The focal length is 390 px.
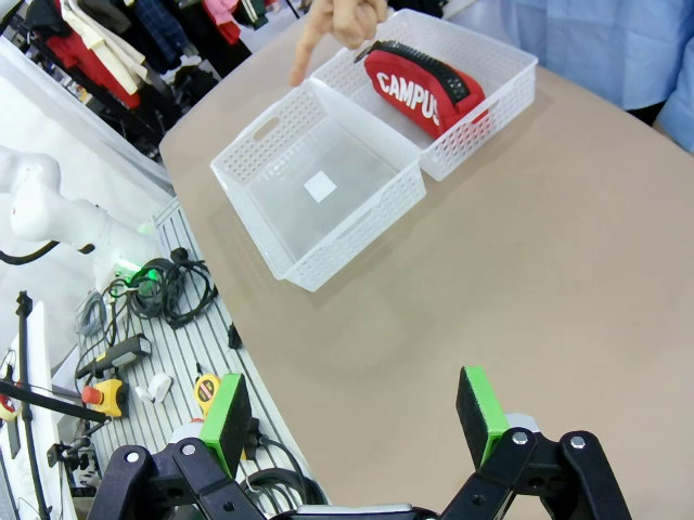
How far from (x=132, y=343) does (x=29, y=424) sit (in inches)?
18.42

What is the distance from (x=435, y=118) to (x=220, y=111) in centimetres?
55.3

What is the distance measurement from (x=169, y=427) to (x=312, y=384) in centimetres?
43.0

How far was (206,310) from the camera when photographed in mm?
764

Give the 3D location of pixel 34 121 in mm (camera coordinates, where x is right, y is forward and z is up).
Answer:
(-1428, 1301, 666)

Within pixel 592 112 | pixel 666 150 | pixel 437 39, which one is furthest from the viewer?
pixel 437 39

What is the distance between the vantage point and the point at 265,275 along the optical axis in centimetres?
54.9

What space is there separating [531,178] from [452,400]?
0.901 ft

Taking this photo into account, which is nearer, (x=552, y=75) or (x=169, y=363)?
(x=552, y=75)

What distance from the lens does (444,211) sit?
18.40 inches

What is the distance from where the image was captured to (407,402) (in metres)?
0.391

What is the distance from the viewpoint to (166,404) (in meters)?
0.710

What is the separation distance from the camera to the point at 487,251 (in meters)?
0.421

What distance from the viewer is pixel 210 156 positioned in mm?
748

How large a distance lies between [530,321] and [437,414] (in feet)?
0.439

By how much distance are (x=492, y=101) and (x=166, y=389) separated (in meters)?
0.753

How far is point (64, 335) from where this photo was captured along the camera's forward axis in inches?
76.27

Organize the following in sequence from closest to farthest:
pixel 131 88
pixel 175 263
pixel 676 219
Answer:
pixel 676 219, pixel 175 263, pixel 131 88

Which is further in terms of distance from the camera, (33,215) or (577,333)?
(33,215)

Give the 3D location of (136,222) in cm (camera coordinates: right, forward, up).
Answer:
(-116.9, 197.0, 25.0)

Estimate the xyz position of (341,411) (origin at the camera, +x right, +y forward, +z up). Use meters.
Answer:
(-0.007, 0.418, -0.159)

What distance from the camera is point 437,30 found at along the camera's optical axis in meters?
0.540

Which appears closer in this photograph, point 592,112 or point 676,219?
point 676,219
